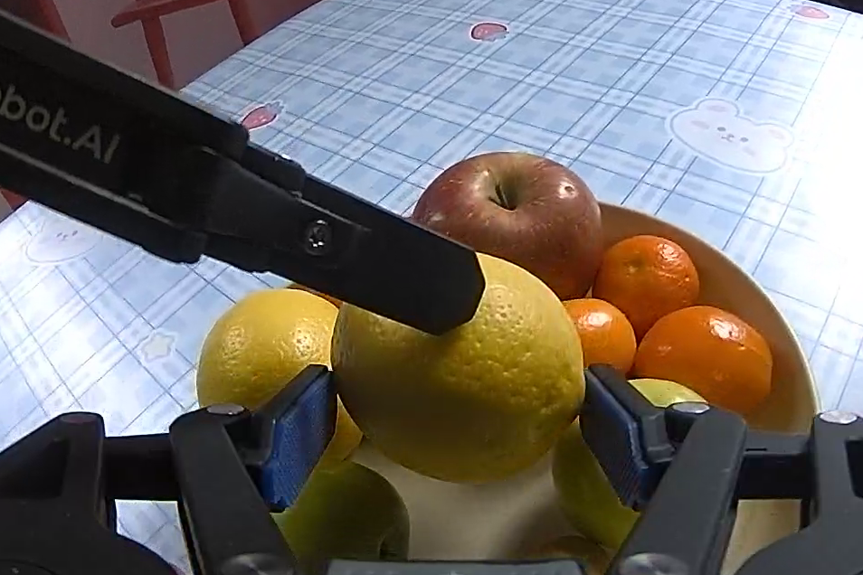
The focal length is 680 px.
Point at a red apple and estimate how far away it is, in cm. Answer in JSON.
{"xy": [521, 207], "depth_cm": 21.1}
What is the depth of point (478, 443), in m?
0.122
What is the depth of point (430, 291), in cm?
12.2
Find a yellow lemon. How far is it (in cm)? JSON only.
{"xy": [470, 403], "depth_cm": 12.0}
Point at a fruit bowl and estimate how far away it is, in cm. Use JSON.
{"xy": [460, 522], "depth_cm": 18.8}
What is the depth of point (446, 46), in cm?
42.9
